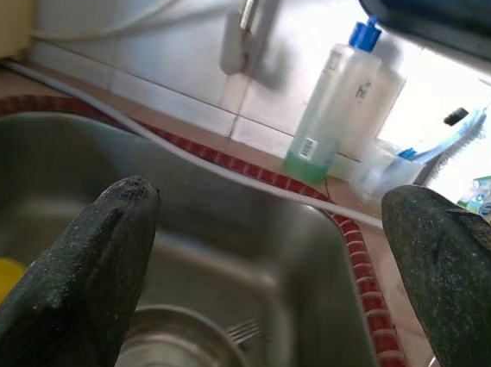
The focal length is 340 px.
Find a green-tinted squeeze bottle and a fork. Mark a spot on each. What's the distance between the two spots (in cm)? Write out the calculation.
Green-tinted squeeze bottle: at (329, 115), depth ≈ 42.7 cm
Fork: at (238, 329), depth ≈ 40.7 cm
Gap in the image plane ≈ 28.3 cm
Depth gap = 42.7 - 40.7 = 2.0 cm
Straight-line distance = √(gap in the image plane² + depth gap²) = √(28.3² + 2.0²) = 28.4 cm
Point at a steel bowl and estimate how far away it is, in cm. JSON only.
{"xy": [182, 351], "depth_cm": 36.5}
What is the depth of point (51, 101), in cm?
43.2
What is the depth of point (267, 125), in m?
0.507
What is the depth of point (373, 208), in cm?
44.9
